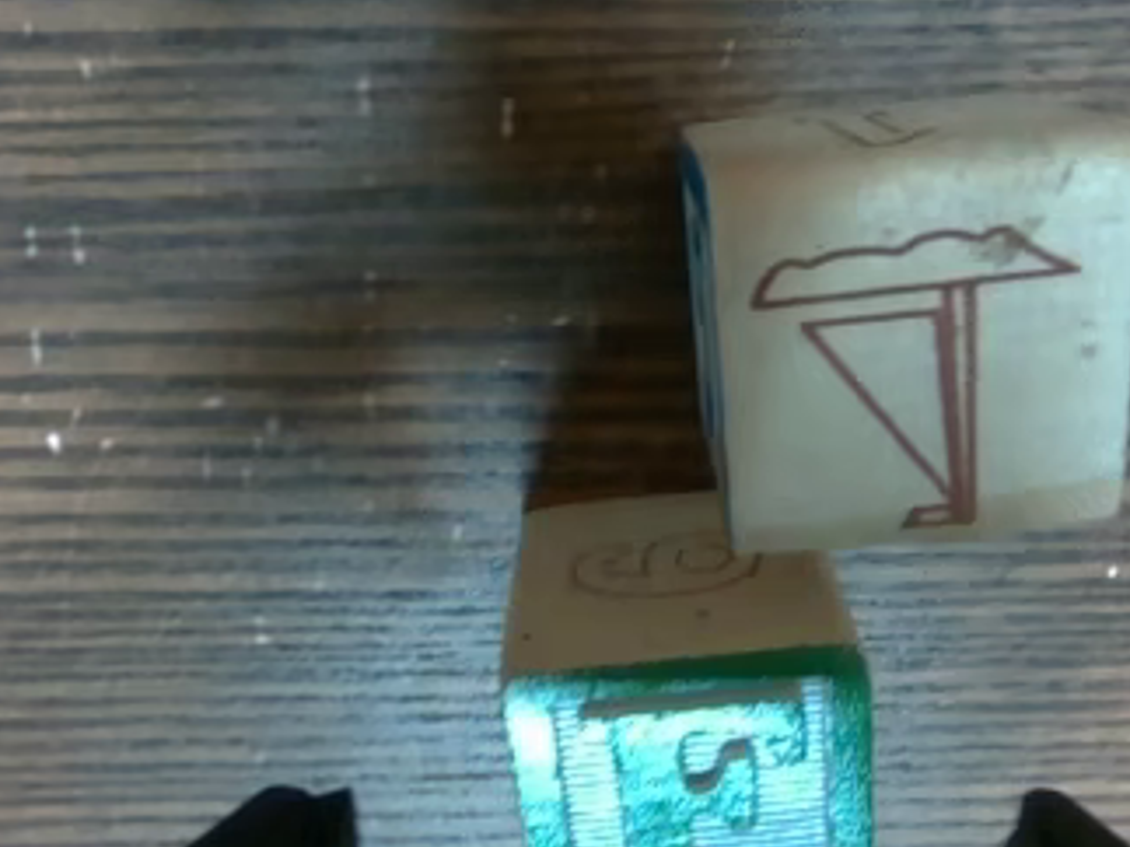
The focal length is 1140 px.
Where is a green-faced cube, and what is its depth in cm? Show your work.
Location: (683, 673)
Opposite edges: (511, 731), (870, 697)
Size in the image = √((870 - 511)² + (731 - 697)²) = 361 px
Real size ≈ 2.7 cm
Depth = focal length · real size / size in the image = 1140 · 2.7 / 361 = 8.5 cm
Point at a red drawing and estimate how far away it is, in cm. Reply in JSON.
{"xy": [939, 271], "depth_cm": 7.9}
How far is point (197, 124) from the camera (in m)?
0.103
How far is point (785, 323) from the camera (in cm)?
8.1
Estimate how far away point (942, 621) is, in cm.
12.6
